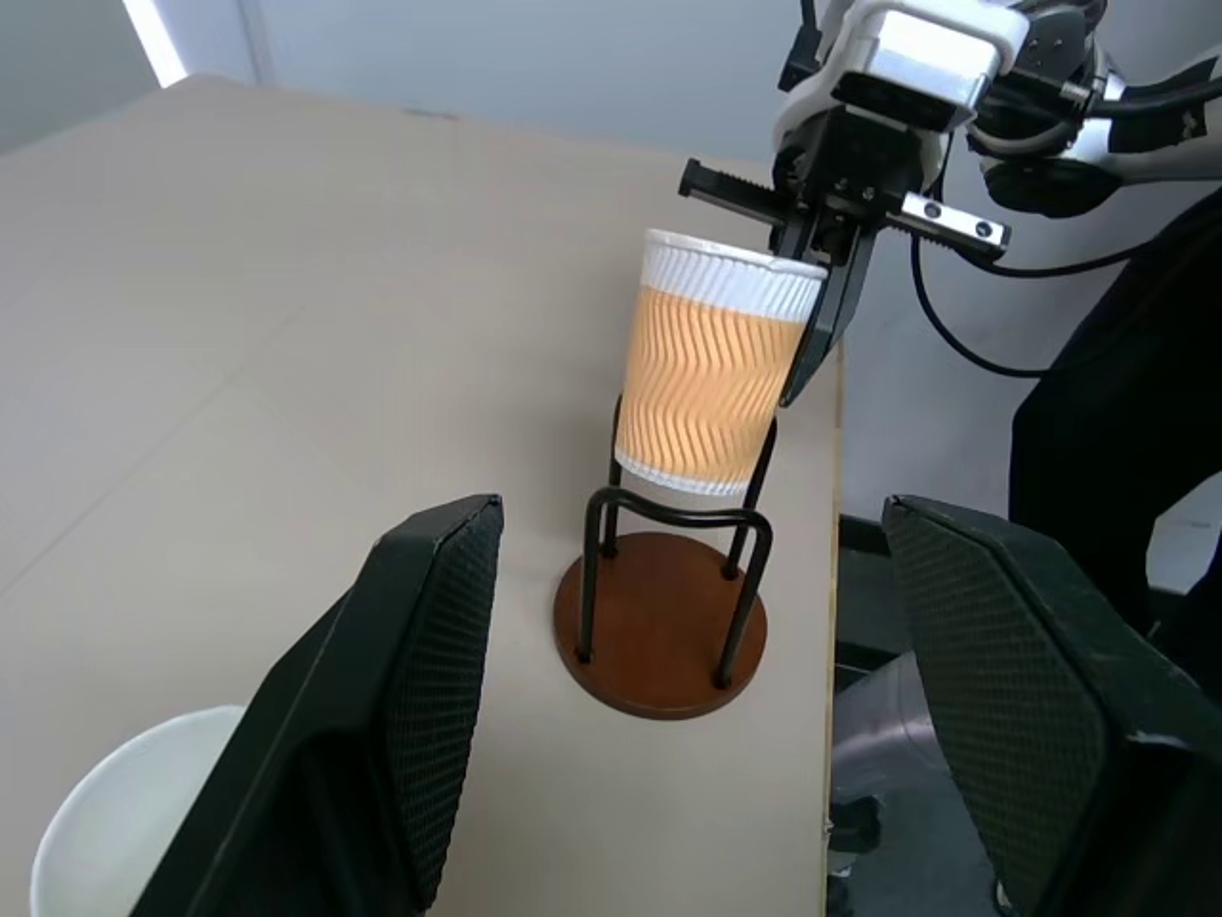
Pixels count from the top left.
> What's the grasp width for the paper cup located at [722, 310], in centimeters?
Approx. 5.5 cm
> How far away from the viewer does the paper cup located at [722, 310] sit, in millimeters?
Approx. 243 mm
